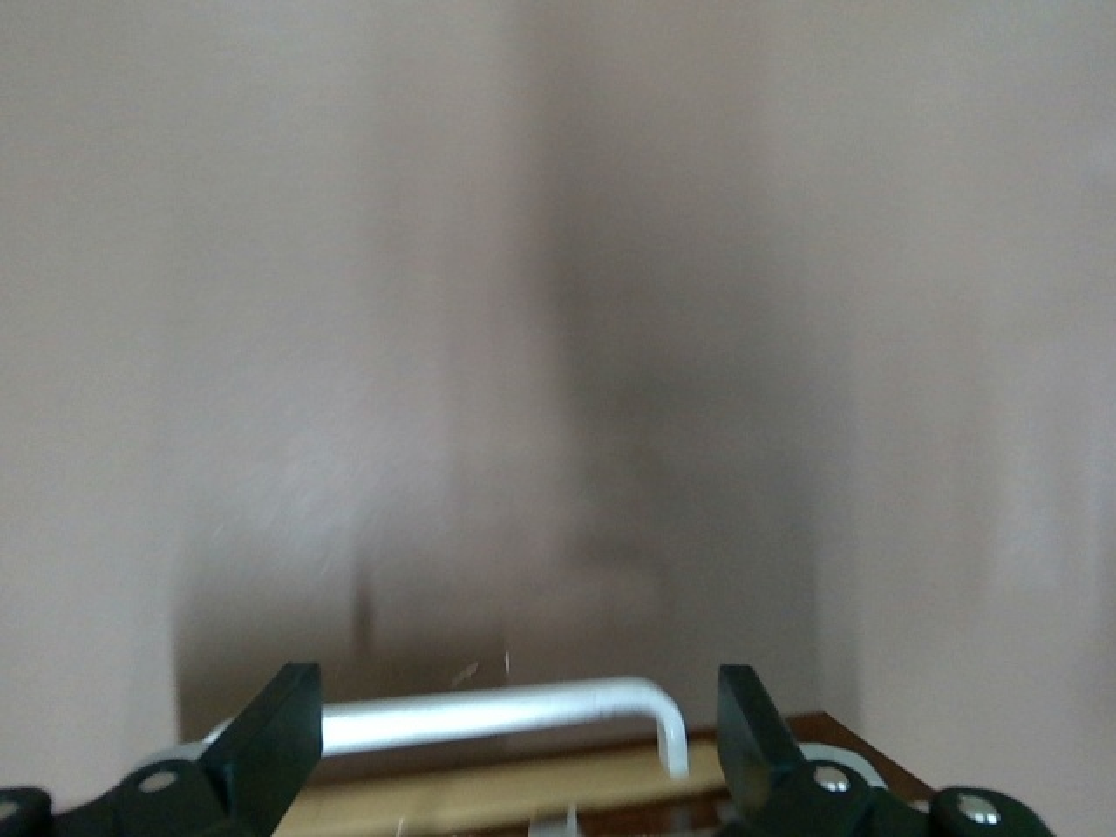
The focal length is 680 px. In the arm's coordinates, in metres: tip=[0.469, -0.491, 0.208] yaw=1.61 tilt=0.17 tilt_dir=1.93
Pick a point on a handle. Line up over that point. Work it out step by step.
Handle: pixel (506, 715)
Where the gripper would land: (485, 525)
Gap right in the image ≈ 0.000 m
Gap up in the image ≈ -0.039 m
Image right, in the arm's axes = (cos(yaw), sin(yaw)) = (cos(1.61), sin(1.61)) = (-0.039, 0.999)
Image up, in the arm's axes = (-sin(yaw), cos(yaw)) = (-0.999, -0.039)
Move = gap right * image right + gap up * image up = 0.000 * (-0.039, 0.999) + (-0.039) * (-0.999, -0.039) = (0.039, 0.002) m
New position = tip + move = (0.469, -0.491) + (0.039, 0.002) = (0.508, -0.489) m
Length of the move = sqrt(0.039^2 + 0.002^2) = 0.039 m
Lined up before moving (within 0.02 m)? 0.039 >= 0.02, so no
